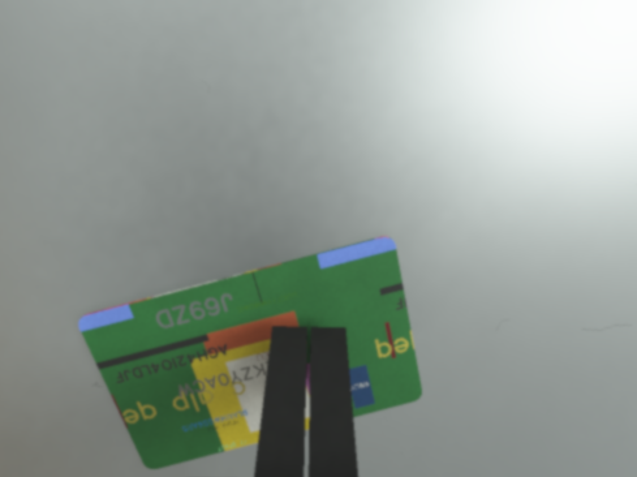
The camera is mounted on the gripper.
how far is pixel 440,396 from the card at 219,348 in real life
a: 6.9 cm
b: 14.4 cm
a
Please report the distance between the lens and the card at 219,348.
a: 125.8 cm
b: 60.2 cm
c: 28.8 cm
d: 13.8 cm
d
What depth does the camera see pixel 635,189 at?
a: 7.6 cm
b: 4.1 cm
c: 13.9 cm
c
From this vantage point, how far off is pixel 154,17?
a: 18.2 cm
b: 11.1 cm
b
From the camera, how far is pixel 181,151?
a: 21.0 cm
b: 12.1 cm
b
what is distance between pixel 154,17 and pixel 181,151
2.9 cm.
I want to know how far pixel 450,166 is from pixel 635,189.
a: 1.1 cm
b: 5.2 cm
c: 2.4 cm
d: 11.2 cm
b
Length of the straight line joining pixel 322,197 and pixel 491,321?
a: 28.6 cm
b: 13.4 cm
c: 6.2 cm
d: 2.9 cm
c
